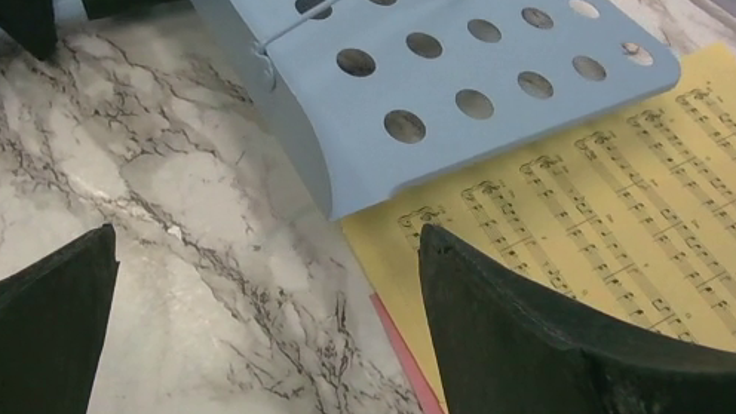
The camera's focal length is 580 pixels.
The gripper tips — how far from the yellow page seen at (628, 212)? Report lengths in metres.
0.26 metres
